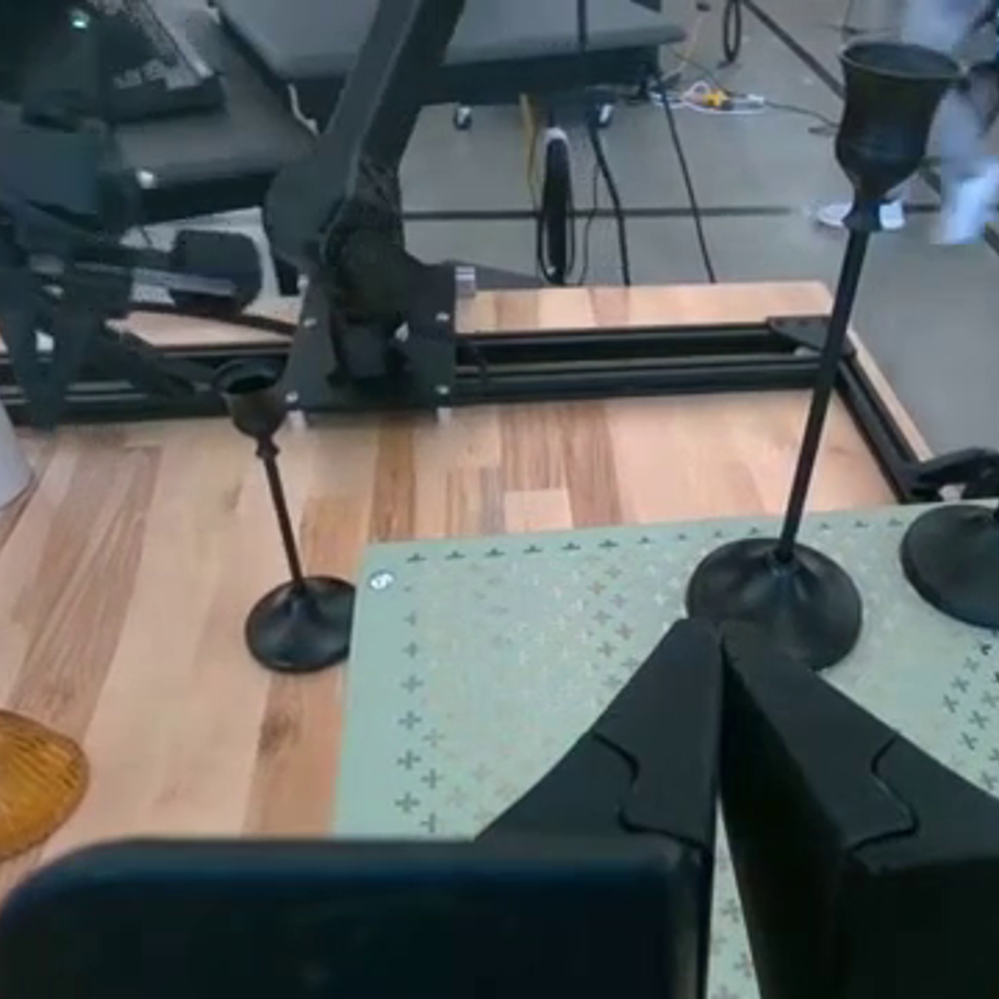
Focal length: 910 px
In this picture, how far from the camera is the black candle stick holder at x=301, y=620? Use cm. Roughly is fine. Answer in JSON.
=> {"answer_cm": 50}
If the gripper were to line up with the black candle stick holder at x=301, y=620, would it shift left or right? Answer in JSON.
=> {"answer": "left"}
